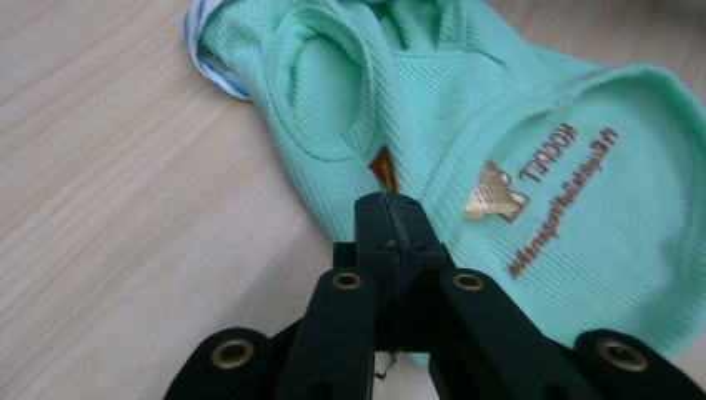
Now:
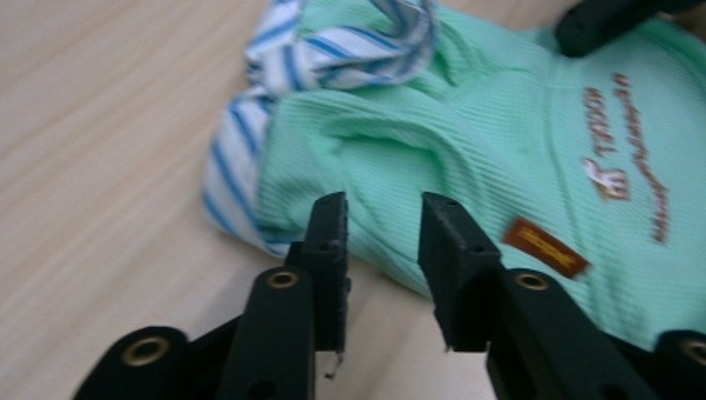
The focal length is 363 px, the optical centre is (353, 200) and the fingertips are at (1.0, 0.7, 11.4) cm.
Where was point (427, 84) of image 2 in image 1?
[406, 29]
